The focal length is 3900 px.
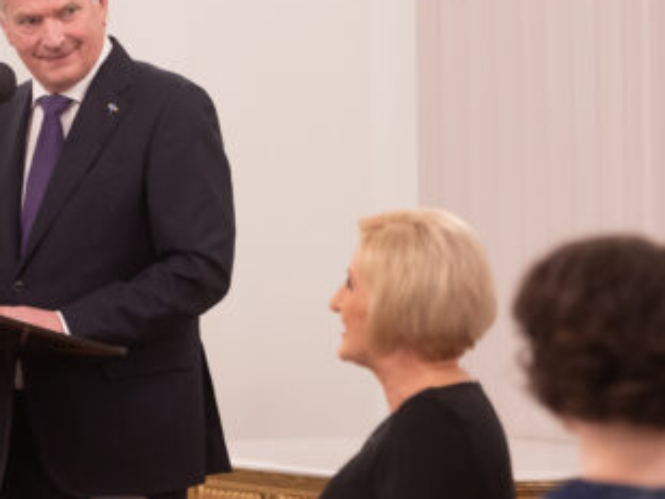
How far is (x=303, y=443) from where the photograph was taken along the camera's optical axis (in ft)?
39.9

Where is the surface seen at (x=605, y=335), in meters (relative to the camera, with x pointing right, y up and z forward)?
(0.28, -0.09, 4.06)

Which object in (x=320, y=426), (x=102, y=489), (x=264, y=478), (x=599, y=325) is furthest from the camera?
(x=320, y=426)

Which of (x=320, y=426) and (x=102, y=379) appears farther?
(x=320, y=426)

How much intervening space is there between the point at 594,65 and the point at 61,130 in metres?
4.22

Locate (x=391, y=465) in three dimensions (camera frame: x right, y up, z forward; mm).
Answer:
(93, -338, 6105)

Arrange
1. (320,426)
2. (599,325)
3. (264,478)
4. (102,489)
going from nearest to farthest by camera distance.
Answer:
(599,325) < (102,489) < (264,478) < (320,426)

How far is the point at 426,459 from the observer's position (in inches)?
238

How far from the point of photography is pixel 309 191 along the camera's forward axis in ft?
42.3

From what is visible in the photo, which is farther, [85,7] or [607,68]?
[607,68]

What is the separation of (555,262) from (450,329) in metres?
1.96

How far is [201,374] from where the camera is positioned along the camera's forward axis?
781 cm

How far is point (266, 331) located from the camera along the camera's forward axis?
12.7 m

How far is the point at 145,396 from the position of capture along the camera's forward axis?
7502 millimetres

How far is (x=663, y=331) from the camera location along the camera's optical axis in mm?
4076

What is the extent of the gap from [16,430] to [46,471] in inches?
4.6

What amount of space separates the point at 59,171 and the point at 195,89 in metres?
0.37

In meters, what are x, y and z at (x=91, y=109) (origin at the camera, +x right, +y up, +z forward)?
(-0.47, 0.28, 7.69)

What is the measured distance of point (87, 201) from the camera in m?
7.62

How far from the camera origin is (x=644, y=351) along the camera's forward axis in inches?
161

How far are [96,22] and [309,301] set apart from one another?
5.09 m

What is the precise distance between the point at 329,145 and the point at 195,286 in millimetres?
5497
